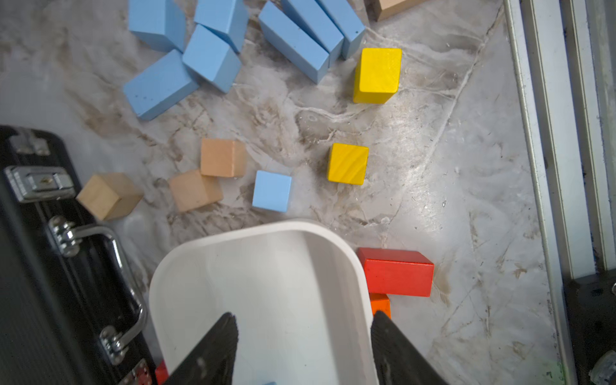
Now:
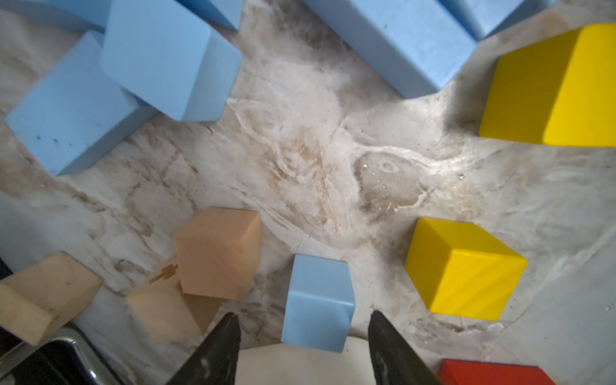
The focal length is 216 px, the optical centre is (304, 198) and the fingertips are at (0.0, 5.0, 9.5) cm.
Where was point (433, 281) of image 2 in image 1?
[330, 165]
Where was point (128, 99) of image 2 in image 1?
[186, 78]
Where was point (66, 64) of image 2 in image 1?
[159, 63]
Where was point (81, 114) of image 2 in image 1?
[161, 85]
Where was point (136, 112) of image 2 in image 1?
[189, 84]
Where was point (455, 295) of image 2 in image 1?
[339, 169]
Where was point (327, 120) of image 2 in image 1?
[281, 94]
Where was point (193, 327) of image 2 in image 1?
[204, 198]
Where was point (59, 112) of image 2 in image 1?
[150, 84]
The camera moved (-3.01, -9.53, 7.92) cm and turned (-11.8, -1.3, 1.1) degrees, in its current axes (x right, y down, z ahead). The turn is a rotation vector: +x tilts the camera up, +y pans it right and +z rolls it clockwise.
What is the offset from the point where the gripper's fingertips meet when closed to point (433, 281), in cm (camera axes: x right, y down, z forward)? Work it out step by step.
In image 1: (330, 165)
Lens distortion: small
Corrected for the turn = (330, 165) rotated by (11.8, 1.3, -1.1) degrees = (335, 117)
Disparity in y = 117 - 281 = -164 px
Pixels from centre = 117 - 198 = -81 px
Depth = (focal length * move down - pixels from centre * move ahead) / disparity = (216 * (-9.53) - (-81) * 7.92) / (-164) = (-2058.48 - (-641.52)) / (-164) = -1416.96 / (-164) = 8.6 cm
Right of the camera ≈ 5.2 cm
Down from the camera ≈ 3.1 cm
Offset = (right, down, depth) - fingertips = (5.2, 3.1, 8.6) - (0.0, 5.0, 9.5) = (5.2, -1.9, -0.9) cm
Is that point where the fingertips would close? no
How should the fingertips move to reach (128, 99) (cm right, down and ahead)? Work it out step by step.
In image 1: (186, 78)
Lens distortion: small, but non-square pixels can throw off triangulation
Estimated depth ≈ 8.9 cm
Right of the camera ≈ -7.2 cm
Down from the camera ≈ -3.8 cm
Offset = (right, down, depth) - fingertips = (-7.2, -3.8, 8.9) - (0.0, 5.0, 9.5) = (-7.2, -8.8, -0.6) cm
Is that point where the fingertips would close? no
